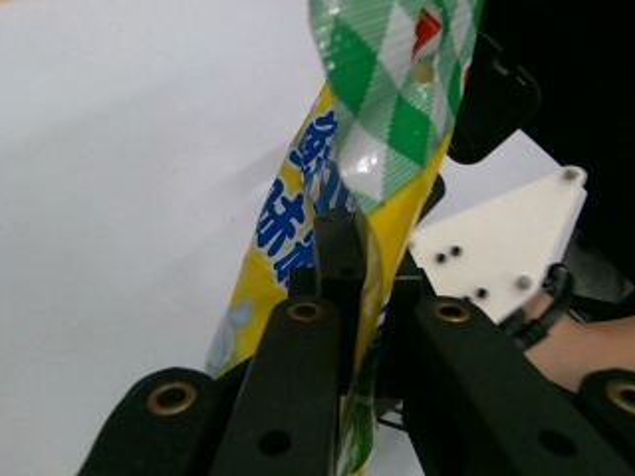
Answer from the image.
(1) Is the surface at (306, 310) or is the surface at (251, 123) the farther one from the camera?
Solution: the surface at (251, 123)
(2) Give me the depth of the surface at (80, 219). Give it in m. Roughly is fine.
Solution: 0.28 meters
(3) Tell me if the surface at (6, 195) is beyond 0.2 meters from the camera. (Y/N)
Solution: Y
